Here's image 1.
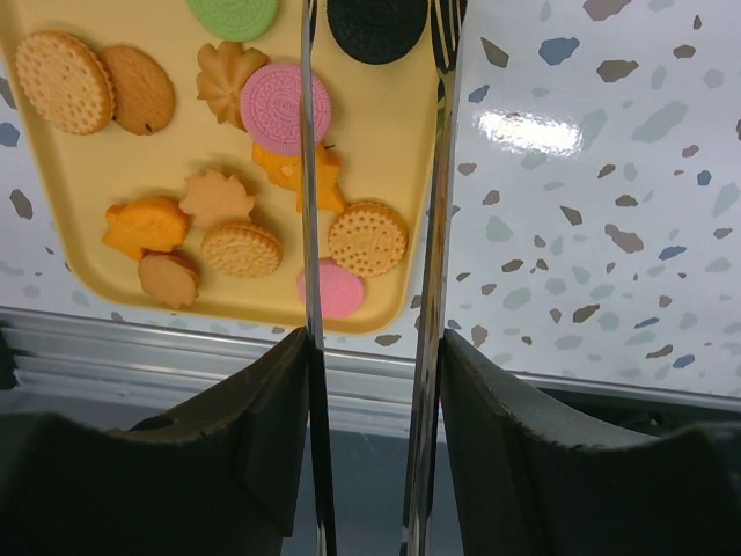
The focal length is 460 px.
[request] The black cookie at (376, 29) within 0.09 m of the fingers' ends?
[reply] no
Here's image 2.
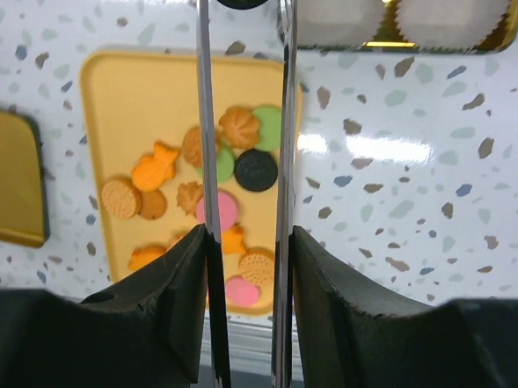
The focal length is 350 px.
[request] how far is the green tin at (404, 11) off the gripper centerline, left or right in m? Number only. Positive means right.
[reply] +0.119
